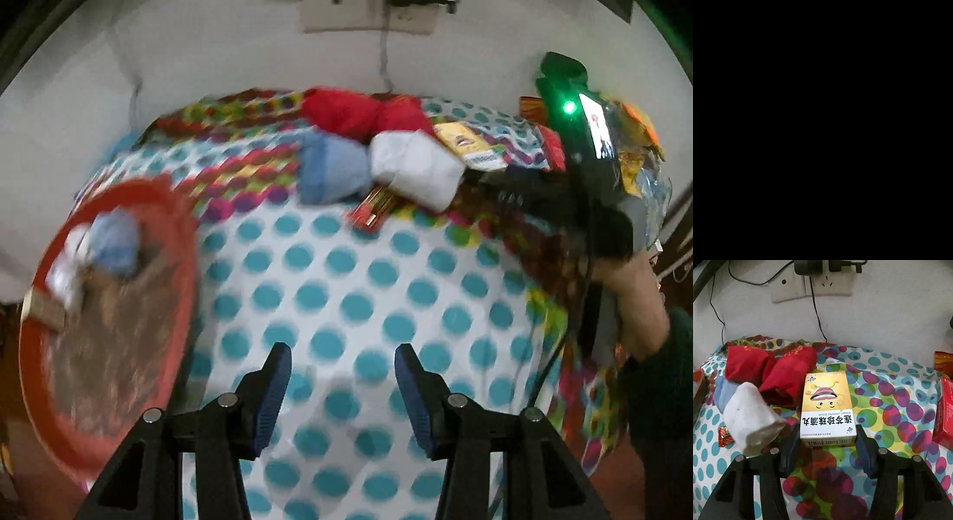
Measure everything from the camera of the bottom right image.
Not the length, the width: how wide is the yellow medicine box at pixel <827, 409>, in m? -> Just about 0.049 m.
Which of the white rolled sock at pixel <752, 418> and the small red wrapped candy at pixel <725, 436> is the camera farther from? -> The small red wrapped candy lies farther out.
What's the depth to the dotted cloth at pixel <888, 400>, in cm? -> 15.1 cm.
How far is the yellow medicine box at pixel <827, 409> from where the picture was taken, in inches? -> Close to 4.6 in.
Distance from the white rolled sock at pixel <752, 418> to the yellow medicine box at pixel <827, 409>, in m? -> roughly 0.070 m
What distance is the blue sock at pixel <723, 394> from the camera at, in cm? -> 12.9 cm or so.
